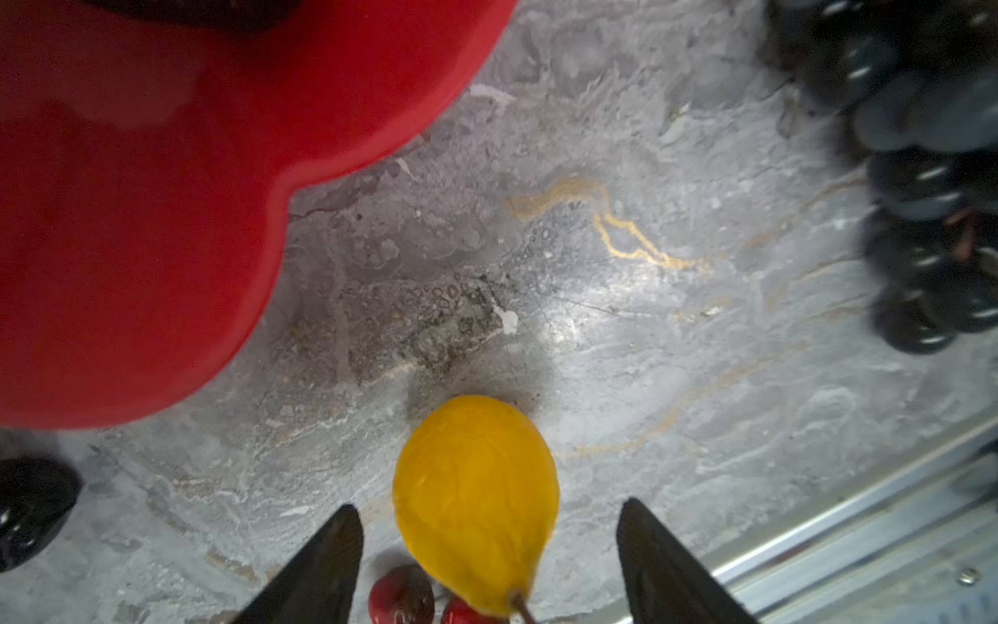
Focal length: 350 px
State whether the red petalled fruit bowl located at [168, 131] appears to the left or right of the gripper in the photo.
left
The yellow lemon-like fruit located at [476, 475] is fixed in place; which horizontal direction should the red petalled fruit bowl located at [168, 131] be shifted to reach it?
right
To place the yellow lemon-like fruit located at [476, 475] at the red petalled fruit bowl located at [168, 131], would a person move it down or up in the picture?
up
